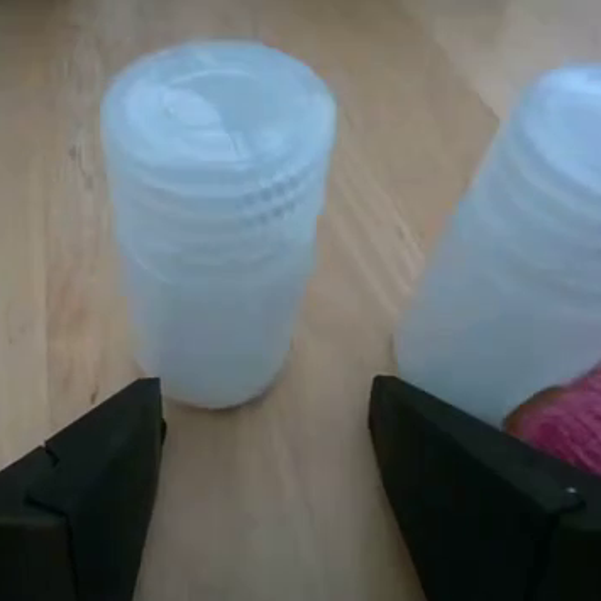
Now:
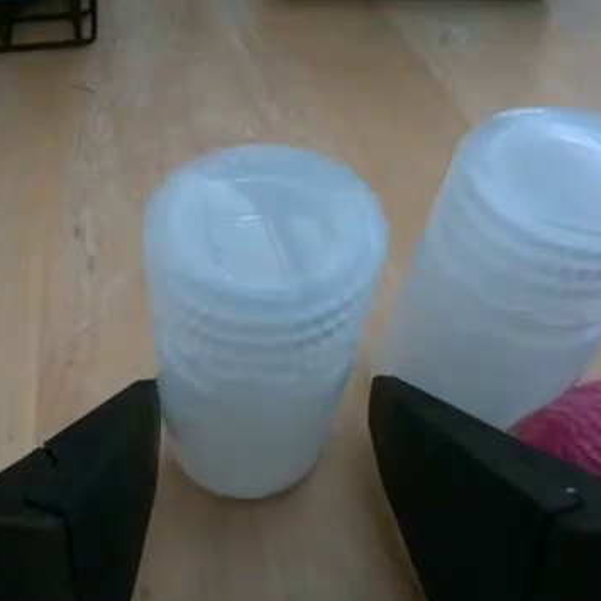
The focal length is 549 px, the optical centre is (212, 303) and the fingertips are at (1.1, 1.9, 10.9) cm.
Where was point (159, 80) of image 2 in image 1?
[145, 15]
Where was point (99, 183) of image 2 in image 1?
[91, 110]
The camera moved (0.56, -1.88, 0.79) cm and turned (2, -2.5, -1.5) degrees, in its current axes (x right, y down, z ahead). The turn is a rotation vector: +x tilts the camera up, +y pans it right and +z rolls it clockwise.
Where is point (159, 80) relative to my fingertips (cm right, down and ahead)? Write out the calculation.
Same point in image 1: (145, 15)
Lens distortion: small
With the camera's turn undone = (145, 15) rotated by (-2, 2.5, 1.5) degrees = (177, 39)
Disparity in y = 39 - 80 = -41 px
Pixels from centre = 39 - 303 = -264 px
Depth = (focal length * move down - pixels from centre * move ahead) / disparity = (549 * (-1.88) - (-264) * 0.79) / (-41) = (-1032.12 - (-208.56)) / (-41) = -823.56 / (-41) = 20.1 cm
Right of the camera = (x - centre x) * depth / focal length = (159 - 212) * 20.1 / 549 = -1.9 cm
Down from the camera = (y - centre y) * depth / focal length = (80 - 303) * 20.1 / 549 = -8.2 cm
Offset = (right, down, depth) - fingertips = (-1.9, -8.2, 20.1) - (1.1, 1.9, 10.9) = (-3.0, -10.1, 9.2) cm
Between the fingers? no
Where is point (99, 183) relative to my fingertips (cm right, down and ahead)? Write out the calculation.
Same point in image 1: (91, 110)
Lens distortion: small
With the camera's turn undone = (91, 110) rotated by (-2, 2.5, 1.5) degrees = (122, 130)
Disparity in y = 130 - 183 = -53 px
Pixels from centre = 130 - 303 = -173 px
Depth = (focal length * move down - pixels from centre * move ahead) / disparity = (549 * (-1.88) - (-173) * 0.79) / (-53) = (-1032.12 - (-136.67)) / (-53) = -895.45 / (-53) = 16.9 cm
Right of the camera = (x - centre x) * depth / focal length = (99 - 212) * 16.9 / 549 = -3.5 cm
Down from the camera = (y - centre y) * depth / focal length = (183 - 303) * 16.9 / 549 = -3.7 cm
Offset = (right, down, depth) - fingertips = (-3.5, -3.7, 16.9) - (1.1, 1.9, 10.9) = (-4.6, -5.6, 6.0) cm
Between the fingers? no
